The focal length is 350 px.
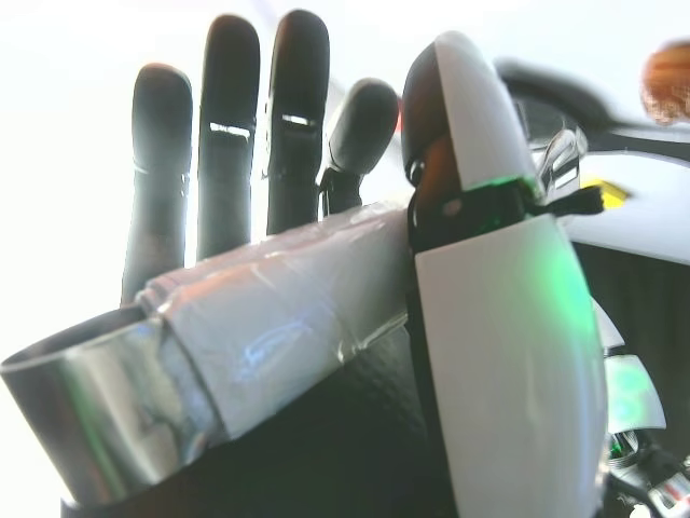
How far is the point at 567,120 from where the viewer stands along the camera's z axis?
0.276 meters

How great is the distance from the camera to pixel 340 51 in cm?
33.6

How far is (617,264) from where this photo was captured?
23.56 inches

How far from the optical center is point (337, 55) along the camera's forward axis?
344 mm

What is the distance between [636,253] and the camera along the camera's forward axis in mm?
568

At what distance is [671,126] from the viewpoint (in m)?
0.250
